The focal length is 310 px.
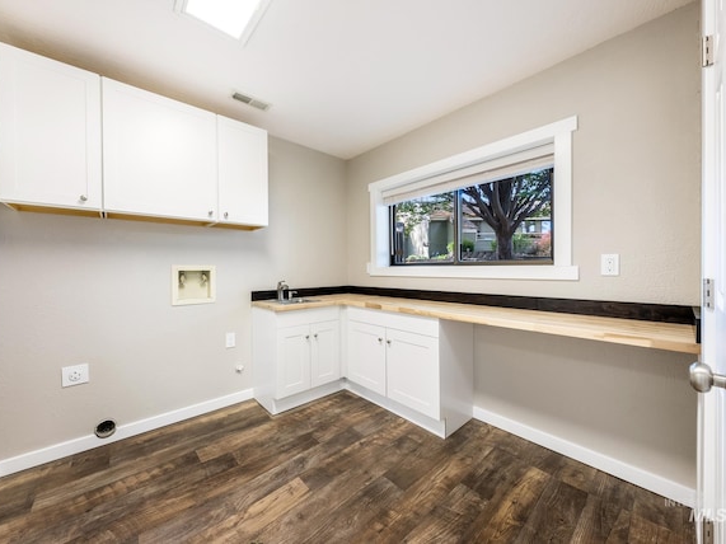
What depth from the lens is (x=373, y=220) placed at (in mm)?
3104

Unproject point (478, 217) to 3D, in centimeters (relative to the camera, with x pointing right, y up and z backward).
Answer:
(90, 42, -246)

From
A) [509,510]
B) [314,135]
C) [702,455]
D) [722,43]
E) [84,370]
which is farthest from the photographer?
[314,135]

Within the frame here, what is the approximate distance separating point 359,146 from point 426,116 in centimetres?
80

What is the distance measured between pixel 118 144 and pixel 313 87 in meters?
1.26

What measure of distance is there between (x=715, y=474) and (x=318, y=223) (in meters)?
2.90

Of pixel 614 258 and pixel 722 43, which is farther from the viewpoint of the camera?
pixel 614 258

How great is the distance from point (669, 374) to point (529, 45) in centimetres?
189

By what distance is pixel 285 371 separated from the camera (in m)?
2.38

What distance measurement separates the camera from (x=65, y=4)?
1372mm

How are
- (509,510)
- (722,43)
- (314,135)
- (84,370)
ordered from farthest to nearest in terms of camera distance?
1. (314,135)
2. (84,370)
3. (509,510)
4. (722,43)

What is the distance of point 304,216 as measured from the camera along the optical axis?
305 cm

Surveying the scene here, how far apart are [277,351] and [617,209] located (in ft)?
7.65

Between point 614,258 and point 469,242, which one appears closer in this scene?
point 614,258

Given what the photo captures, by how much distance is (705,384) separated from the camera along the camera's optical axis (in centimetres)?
64

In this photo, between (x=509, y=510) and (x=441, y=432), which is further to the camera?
(x=441, y=432)

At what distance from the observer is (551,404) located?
1.98 m

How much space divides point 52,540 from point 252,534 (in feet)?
2.79

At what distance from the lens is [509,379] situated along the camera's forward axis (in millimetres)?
2162

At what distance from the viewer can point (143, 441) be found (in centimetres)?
198

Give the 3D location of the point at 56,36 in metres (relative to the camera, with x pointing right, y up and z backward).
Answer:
(-1.62, 1.24, -1.54)

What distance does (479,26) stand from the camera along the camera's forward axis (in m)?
1.62

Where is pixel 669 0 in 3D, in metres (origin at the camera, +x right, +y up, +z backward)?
(1.43, 1.28, -1.51)
